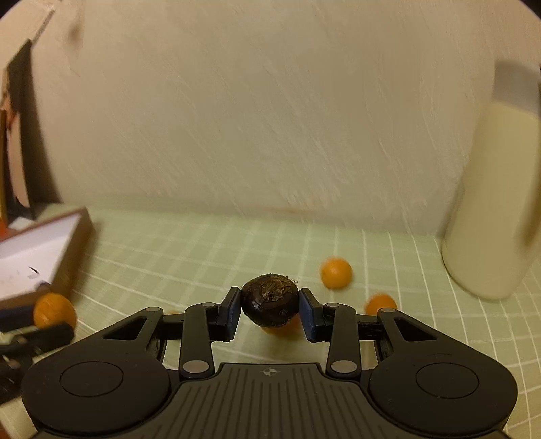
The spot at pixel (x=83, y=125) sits 0.378 m from the camera.
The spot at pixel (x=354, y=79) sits 0.255 m from the camera.
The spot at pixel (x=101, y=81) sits 0.317 m from the camera.
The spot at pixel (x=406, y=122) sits 0.266 m from the camera.
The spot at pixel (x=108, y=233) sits 0.370 m from the camera.
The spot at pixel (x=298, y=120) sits 0.305 m from the camera.
